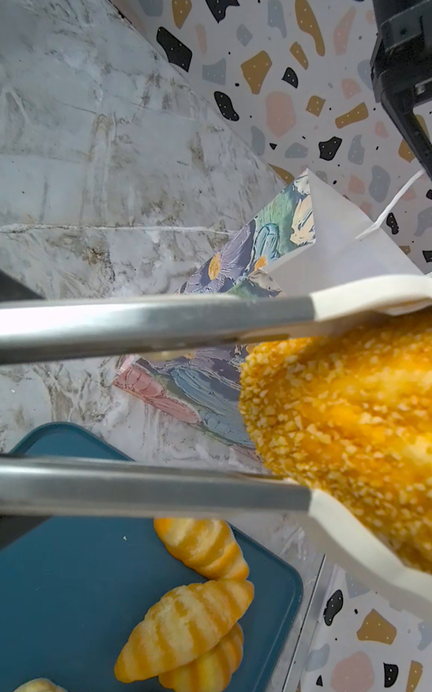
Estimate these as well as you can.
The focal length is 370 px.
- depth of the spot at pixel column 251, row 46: 640 millimeters
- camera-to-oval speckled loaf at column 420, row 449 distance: 75 millimeters
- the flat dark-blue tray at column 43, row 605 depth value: 336 millimeters
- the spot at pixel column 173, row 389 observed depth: 391 millimeters
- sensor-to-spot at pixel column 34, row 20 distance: 546 millimeters
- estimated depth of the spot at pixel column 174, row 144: 594 millimeters
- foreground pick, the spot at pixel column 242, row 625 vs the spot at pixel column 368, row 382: The spot at pixel column 368, row 382
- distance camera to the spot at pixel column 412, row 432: 78 millimeters
